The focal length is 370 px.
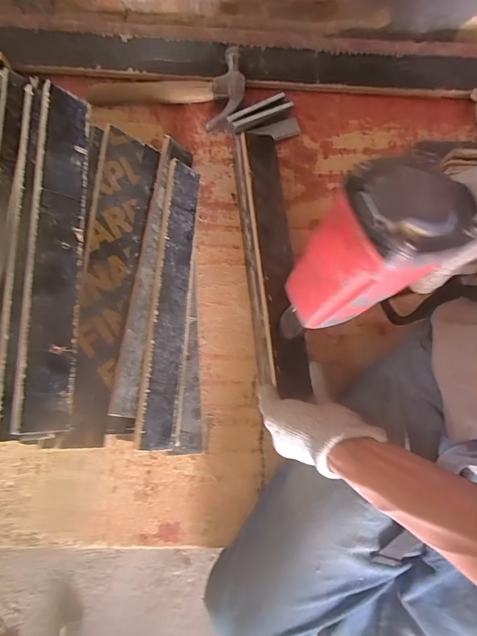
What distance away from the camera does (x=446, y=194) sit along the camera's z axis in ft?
0.794

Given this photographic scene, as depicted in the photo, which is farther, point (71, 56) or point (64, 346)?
point (71, 56)

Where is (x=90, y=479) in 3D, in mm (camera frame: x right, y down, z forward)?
(-190, 206, 467)

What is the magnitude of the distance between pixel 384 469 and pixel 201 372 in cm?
26.3

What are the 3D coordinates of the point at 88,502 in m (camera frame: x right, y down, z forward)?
(-0.190, 0.233, 0.461)

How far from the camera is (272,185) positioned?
51.5cm

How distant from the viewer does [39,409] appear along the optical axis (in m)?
0.340

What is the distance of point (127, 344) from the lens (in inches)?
16.86

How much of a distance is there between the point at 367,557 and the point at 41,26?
0.887m

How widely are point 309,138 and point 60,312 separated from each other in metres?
0.468

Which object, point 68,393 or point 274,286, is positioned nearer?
point 68,393

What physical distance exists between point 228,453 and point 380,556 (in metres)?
0.205

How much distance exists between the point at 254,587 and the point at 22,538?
287mm

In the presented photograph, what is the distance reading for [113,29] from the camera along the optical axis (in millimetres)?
597

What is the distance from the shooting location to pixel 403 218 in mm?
221

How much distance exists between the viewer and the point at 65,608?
3.241 feet

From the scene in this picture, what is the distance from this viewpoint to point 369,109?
0.619m

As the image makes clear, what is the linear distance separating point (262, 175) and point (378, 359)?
301 mm

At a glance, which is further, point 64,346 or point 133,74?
point 133,74

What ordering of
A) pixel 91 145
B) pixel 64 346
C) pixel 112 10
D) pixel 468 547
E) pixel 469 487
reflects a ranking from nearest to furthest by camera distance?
pixel 468 547, pixel 469 487, pixel 64 346, pixel 91 145, pixel 112 10

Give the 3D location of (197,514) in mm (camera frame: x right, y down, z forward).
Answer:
(-53, 253, 470)

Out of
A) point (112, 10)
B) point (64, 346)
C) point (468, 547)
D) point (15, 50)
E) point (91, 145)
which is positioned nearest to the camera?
point (468, 547)

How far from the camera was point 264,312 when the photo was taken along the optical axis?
0.472 m
